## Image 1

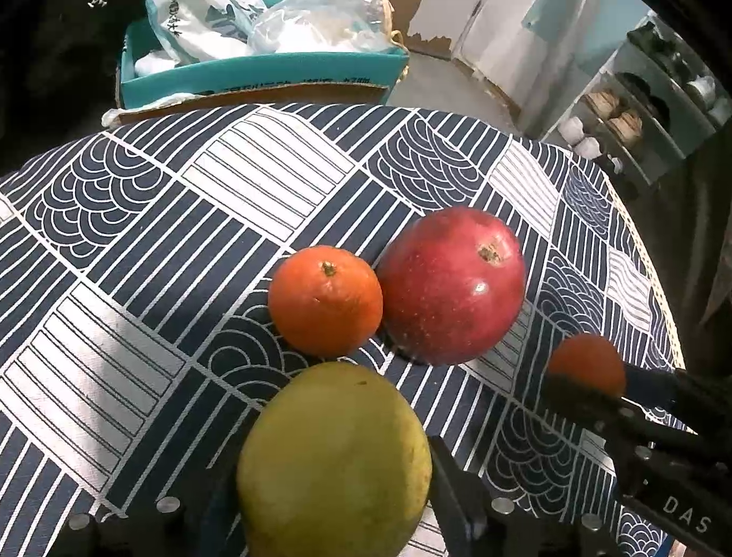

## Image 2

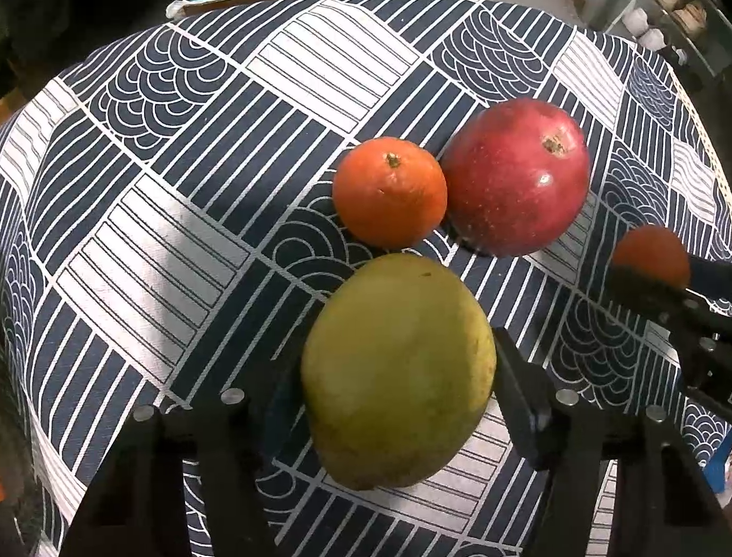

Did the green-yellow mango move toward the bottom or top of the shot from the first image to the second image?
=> top
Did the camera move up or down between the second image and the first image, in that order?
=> up
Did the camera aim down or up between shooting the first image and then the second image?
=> down
